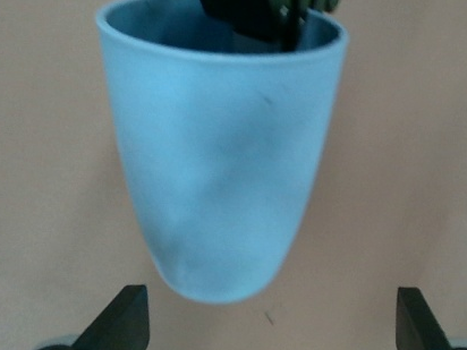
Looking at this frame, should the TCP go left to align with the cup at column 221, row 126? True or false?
true
